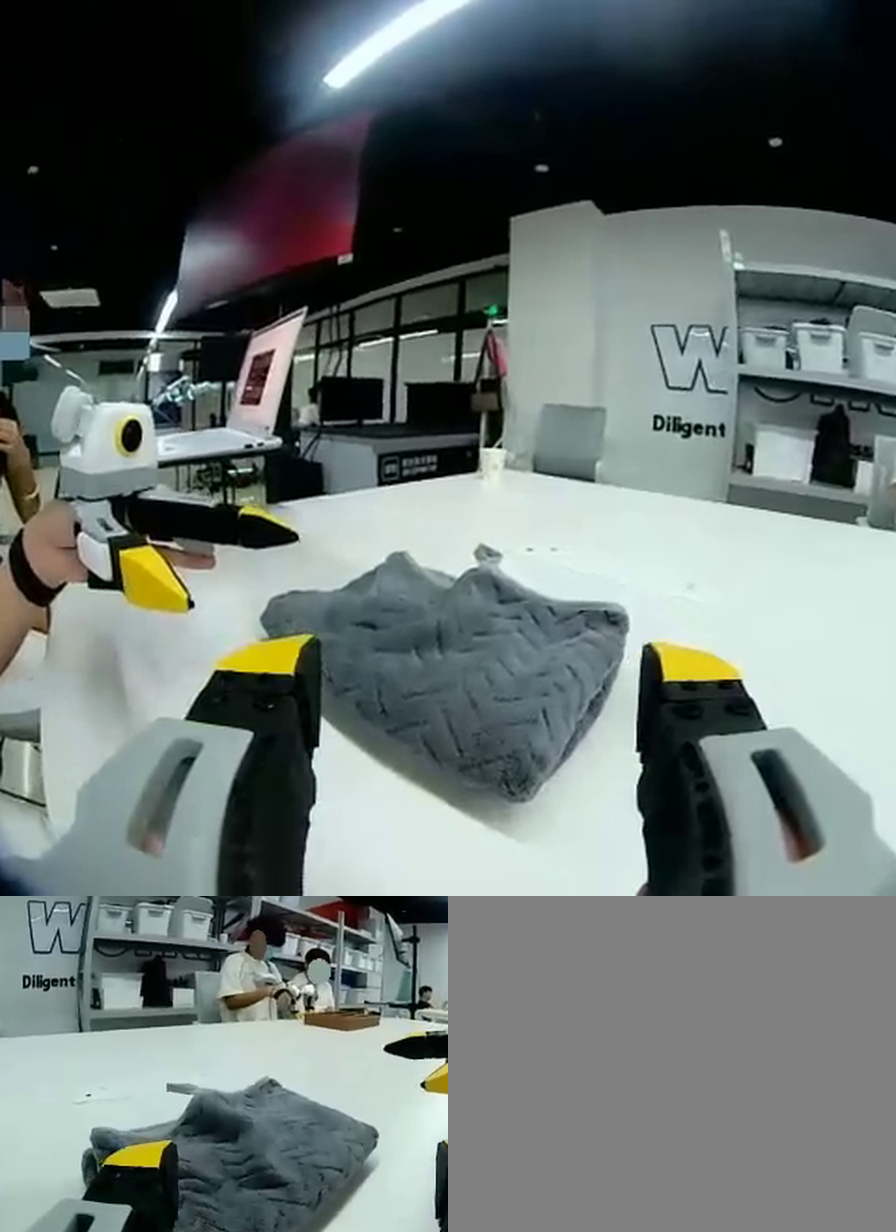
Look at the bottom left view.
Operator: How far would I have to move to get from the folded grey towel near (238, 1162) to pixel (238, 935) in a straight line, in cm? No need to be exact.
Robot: 302 cm
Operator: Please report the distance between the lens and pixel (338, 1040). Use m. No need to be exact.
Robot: 0.90 m
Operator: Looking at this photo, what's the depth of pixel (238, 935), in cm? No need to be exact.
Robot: 286 cm
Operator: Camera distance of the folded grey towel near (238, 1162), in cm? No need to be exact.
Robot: 21 cm
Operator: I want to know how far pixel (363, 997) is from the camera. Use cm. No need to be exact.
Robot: 412 cm
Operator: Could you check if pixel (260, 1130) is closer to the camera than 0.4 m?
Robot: yes
